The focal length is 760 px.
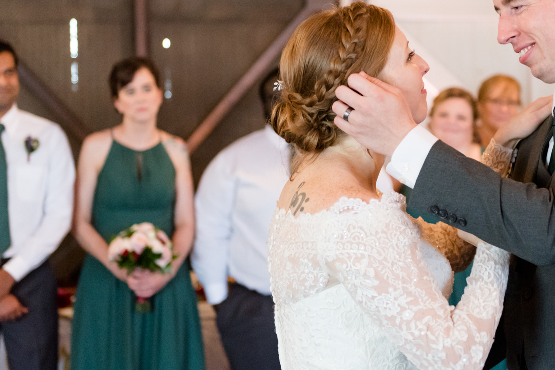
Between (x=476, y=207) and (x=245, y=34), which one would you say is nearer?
(x=476, y=207)

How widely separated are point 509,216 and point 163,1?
366 cm

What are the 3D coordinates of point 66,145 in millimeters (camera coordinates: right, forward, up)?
(-1148, 4303, 222)

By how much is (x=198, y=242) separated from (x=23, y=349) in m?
1.01

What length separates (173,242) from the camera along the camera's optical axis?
4226 millimetres

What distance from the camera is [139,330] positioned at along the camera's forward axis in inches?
160

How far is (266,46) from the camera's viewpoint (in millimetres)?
4759

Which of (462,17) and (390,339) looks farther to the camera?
(462,17)

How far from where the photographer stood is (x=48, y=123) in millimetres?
4341

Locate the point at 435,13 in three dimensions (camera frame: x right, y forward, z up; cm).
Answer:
(99, 468, 107)

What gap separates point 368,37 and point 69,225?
2.88m

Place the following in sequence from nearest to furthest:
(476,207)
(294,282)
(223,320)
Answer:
(476,207) → (294,282) → (223,320)

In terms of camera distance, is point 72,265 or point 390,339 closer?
point 390,339

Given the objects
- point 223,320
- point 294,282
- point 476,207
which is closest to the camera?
point 476,207

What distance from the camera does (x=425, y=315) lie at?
1.55 metres

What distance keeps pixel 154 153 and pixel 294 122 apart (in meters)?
2.58

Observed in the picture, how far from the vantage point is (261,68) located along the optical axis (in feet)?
15.5

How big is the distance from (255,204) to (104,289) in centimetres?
90

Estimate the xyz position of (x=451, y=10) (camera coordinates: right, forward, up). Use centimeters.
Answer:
(109, 467, 109)

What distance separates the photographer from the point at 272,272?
1839 mm

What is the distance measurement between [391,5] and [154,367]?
8.24ft

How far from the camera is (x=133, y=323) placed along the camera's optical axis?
4074 mm

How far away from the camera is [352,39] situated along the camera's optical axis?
172 cm
